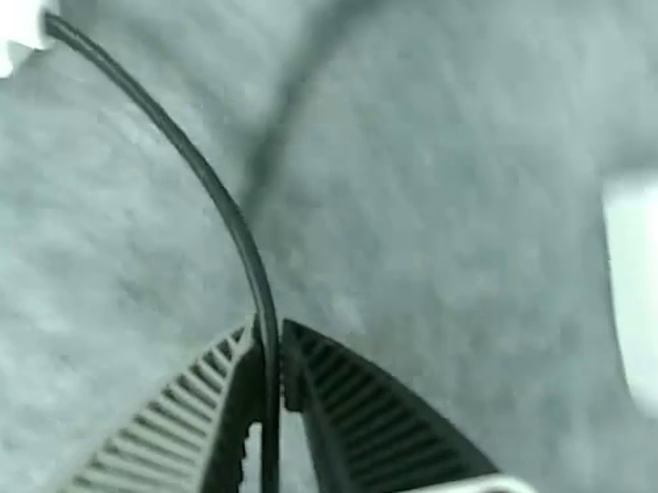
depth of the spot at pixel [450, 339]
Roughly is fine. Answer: Approximately 14 cm.
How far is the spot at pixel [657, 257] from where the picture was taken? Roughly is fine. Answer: Close to 13 cm.
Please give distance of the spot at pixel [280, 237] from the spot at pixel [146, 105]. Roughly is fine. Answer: Approximately 4 cm.
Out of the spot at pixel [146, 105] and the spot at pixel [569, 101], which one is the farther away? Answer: the spot at pixel [569, 101]
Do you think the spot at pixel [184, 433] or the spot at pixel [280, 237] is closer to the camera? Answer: Going with the spot at pixel [184, 433].
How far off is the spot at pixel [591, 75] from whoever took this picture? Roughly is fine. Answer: Roughly 14 cm from the viewpoint.
